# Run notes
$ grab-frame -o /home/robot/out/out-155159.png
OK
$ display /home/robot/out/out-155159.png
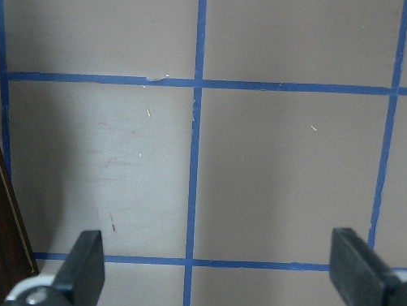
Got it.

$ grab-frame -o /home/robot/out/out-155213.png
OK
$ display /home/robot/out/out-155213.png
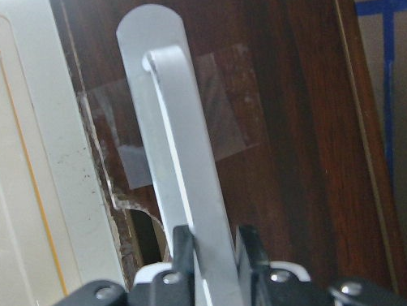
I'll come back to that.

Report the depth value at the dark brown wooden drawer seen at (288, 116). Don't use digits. Twenty-seven centimetres.
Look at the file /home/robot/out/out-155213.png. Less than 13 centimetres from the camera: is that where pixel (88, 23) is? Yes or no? No.
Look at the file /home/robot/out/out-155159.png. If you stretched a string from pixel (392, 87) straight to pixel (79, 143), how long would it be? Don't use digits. Thirty-nine centimetres.
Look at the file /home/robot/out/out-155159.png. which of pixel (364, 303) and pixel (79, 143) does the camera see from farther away Pixel (79, 143).
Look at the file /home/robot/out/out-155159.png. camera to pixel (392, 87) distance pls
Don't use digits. Forty-six centimetres.
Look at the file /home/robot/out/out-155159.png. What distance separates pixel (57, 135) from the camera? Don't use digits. Forty-seven centimetres.
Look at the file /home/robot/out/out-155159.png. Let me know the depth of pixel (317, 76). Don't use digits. Forty-six centimetres.
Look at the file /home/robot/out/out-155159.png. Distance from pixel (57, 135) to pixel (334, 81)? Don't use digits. Thirty-five centimetres.
